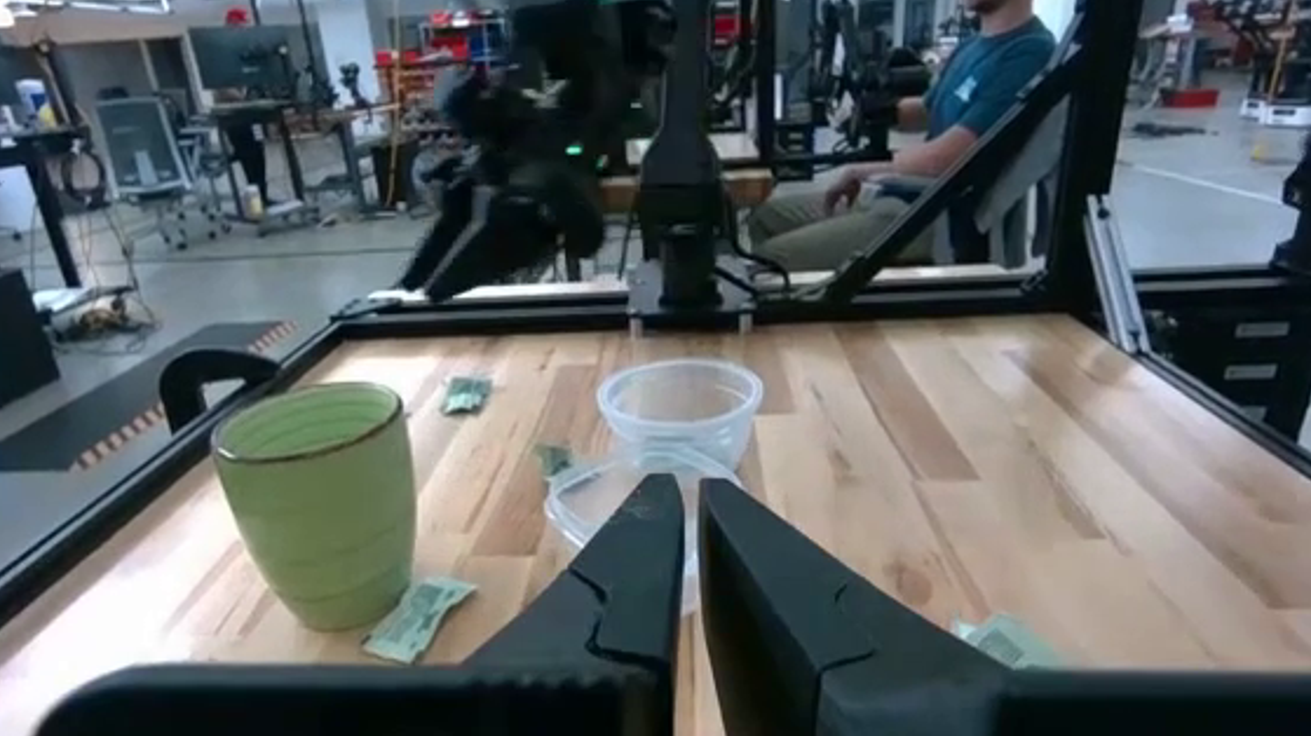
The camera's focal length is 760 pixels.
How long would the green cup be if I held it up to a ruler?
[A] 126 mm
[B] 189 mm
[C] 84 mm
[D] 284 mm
[A] 126 mm
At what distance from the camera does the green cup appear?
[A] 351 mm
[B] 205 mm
[A] 351 mm
